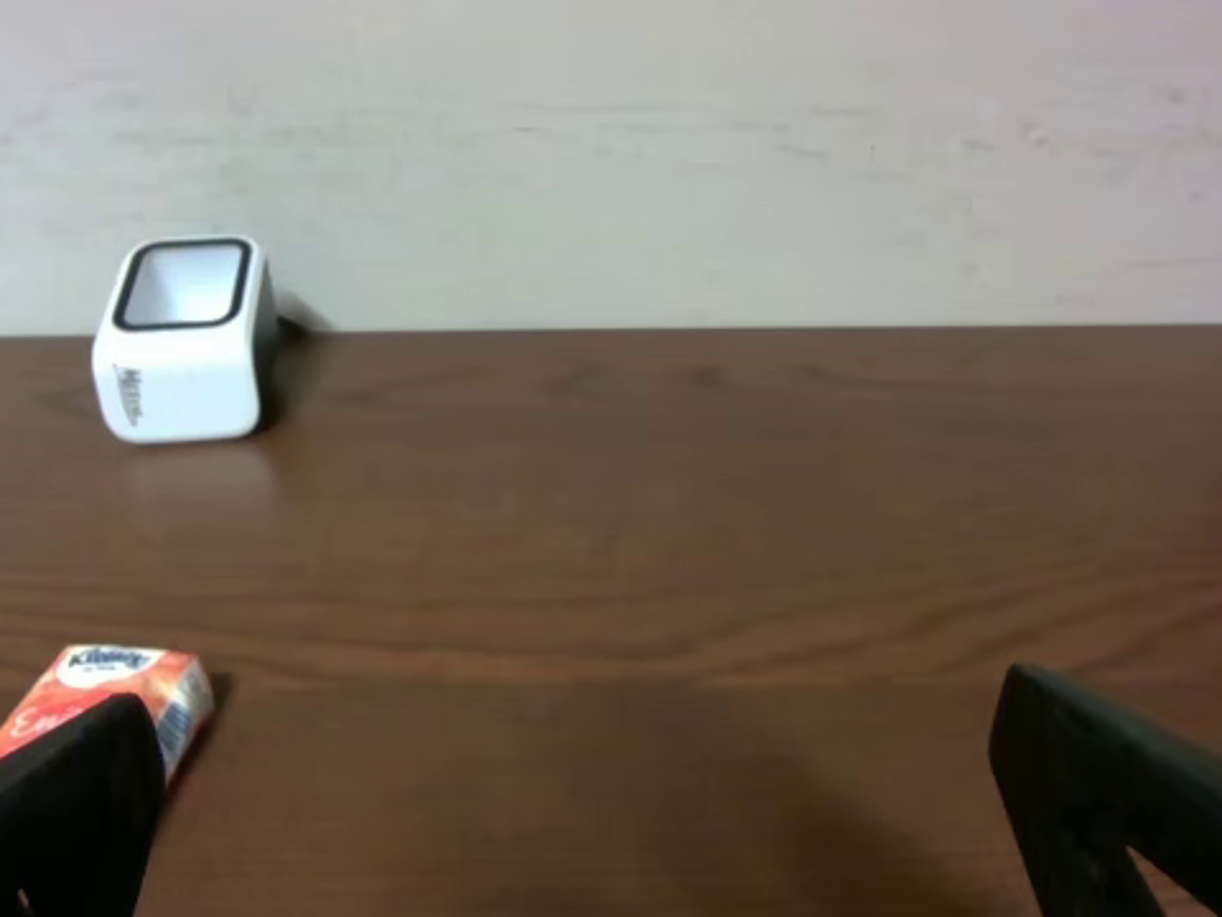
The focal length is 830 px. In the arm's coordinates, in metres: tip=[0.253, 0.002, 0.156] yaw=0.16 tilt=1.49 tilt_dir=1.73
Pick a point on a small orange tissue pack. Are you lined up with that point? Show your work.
Small orange tissue pack: at (92, 673)
Spot straight below the gripper: below the picture
Gap right in the picture ≈ -0.167 m
Gap up in the picture ≈ 0.150 m
Picture right, in the arm's axes = (cos(yaw), sin(yaw)) = (cos(0.16), sin(0.16)) = (0.987, 0.159)
Picture up, in the arm's axes = (-sin(yaw), cos(yaw)) = (-0.159, 0.987)
Move = gap right × picture right + gap up × picture up = -0.167 × (0.987, 0.159) + 0.150 × (-0.159, 0.987) = (-0.189, 0.121) m
New position = tip + move = (0.253, 0.002) + (-0.189, 0.121) = (0.064, 0.123) m
Length of the move = √((-0.189)² + 0.121²) = 0.224 m
Lined up (within 0.02 m)? 0.224 ≥ 0.02, so no
